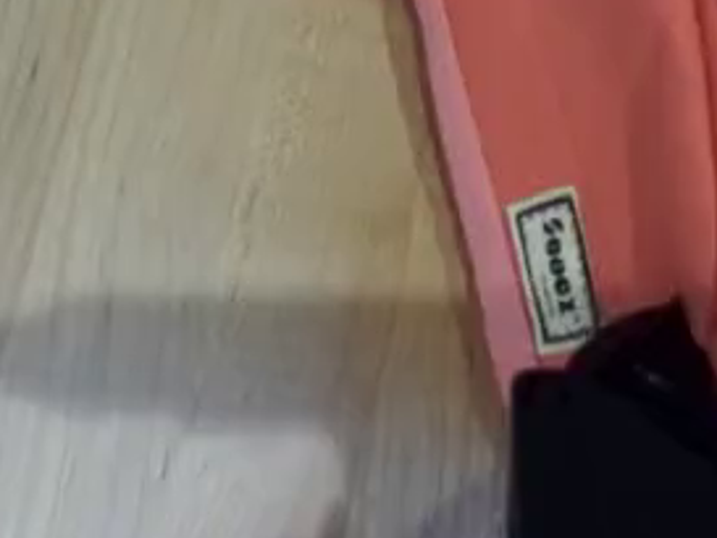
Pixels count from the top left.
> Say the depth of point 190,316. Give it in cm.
25.7 cm
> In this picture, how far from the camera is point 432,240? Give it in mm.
264 mm
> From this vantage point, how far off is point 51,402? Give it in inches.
9.9 in
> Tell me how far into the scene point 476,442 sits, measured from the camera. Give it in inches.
10.1 in
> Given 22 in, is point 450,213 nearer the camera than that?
yes
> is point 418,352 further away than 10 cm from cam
yes
